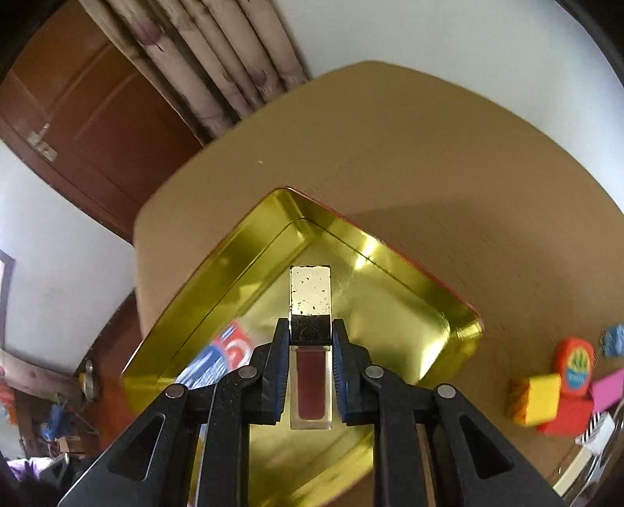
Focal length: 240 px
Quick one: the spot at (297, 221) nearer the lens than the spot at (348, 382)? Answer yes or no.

no

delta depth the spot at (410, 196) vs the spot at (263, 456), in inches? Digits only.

1.7

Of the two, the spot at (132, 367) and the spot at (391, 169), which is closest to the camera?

spot at (132, 367)

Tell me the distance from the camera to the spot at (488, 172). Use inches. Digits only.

6.7

